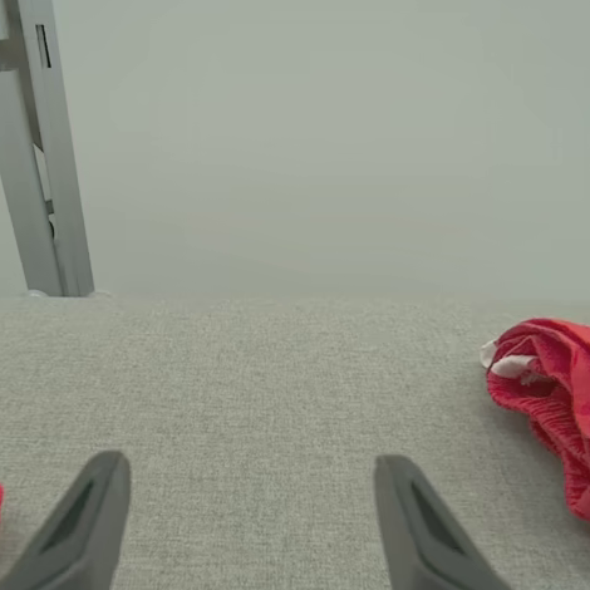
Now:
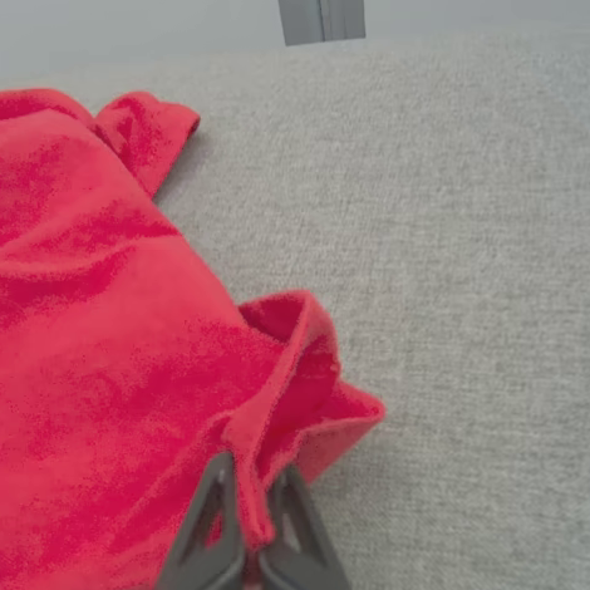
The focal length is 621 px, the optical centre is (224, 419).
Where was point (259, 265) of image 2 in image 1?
out of view
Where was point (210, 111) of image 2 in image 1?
out of view
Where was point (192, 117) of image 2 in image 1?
out of view
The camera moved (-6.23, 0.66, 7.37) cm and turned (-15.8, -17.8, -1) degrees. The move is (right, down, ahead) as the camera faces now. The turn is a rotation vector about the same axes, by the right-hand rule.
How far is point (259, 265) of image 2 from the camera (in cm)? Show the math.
Same point in image 1: out of view, so can't triangulate
Estimated depth ≈ 18.7 cm
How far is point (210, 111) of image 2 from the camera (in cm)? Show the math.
Same point in image 1: out of view, so can't triangulate
Estimated depth ≈ 26.6 cm
